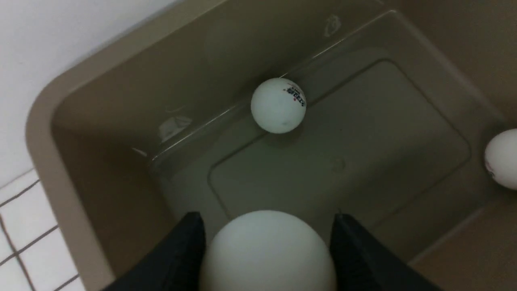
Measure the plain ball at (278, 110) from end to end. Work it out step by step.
Physical size ≈ 4.0 cm
Edges: (278, 78), (278, 133)
Size in the image = 133 − 78 = 55 px
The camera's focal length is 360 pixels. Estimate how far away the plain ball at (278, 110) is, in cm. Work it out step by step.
Depth = focal length × physical size ÷ size in the image = 360 × 4.0 ÷ 55 = 26.2 cm
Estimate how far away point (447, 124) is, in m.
0.279
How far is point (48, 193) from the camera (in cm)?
18.3
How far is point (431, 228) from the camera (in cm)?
25.5
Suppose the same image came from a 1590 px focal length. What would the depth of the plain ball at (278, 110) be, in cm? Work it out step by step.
Depth = focal length × physical size ÷ size in the image = 1590 × 4.0 ÷ 55 = 115.6 cm
